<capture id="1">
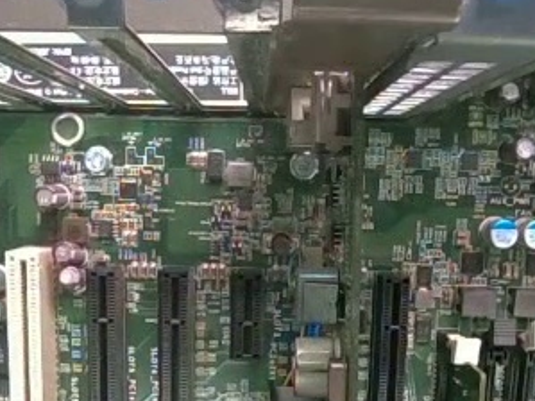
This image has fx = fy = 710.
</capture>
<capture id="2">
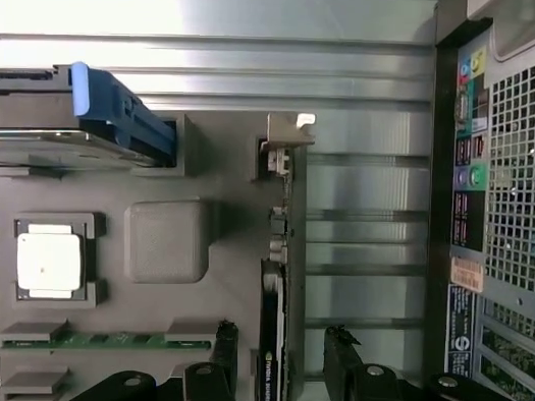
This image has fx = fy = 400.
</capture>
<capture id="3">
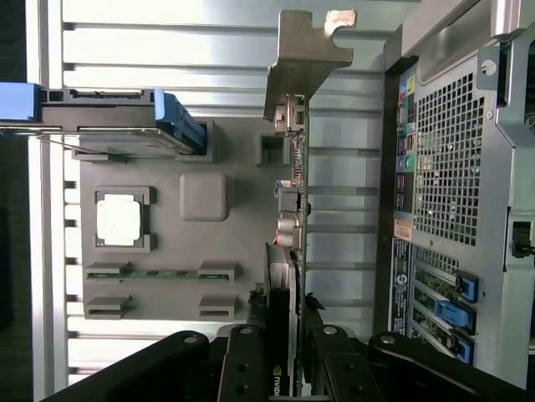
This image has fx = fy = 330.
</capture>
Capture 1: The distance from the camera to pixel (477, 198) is 0.20 m.
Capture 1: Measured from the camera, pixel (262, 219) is 0.20 m away.
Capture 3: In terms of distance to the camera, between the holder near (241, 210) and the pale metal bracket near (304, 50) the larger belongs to the holder.
